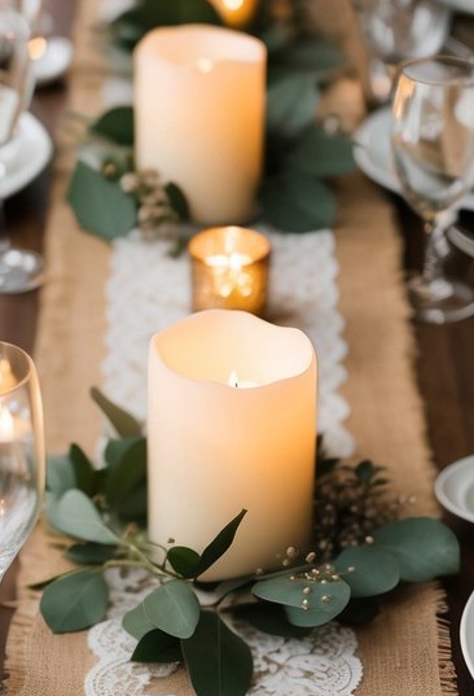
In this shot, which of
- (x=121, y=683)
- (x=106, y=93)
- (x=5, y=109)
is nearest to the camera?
(x=121, y=683)

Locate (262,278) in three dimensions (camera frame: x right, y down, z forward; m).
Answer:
(0.02, -0.06, 1.44)

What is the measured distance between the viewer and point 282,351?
1.13 meters

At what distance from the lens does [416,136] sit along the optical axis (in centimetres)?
145

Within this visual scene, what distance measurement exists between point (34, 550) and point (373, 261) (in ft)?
1.82

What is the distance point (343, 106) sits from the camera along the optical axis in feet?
6.18

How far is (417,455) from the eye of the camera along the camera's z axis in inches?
51.3

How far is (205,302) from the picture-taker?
1452 millimetres

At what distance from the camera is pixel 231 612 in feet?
3.64

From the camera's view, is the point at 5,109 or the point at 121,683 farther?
the point at 5,109

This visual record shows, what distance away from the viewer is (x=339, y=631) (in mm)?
1103

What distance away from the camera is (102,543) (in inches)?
45.6

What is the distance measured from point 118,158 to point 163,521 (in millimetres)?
672

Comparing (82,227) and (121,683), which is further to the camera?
(82,227)

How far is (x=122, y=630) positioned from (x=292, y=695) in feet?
0.42

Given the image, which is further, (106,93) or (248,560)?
(106,93)

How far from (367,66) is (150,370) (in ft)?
3.24

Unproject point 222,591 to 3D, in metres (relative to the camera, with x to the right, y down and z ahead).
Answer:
(-0.01, 0.16, 1.09)

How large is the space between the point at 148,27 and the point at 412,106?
1.84 ft

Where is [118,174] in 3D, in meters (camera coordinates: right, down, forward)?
(-0.12, -0.17, 1.67)

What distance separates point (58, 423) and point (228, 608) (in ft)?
0.97

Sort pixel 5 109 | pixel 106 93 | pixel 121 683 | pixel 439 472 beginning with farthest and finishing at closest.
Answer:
pixel 106 93, pixel 5 109, pixel 439 472, pixel 121 683

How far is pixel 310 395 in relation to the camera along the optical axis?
42.6 inches
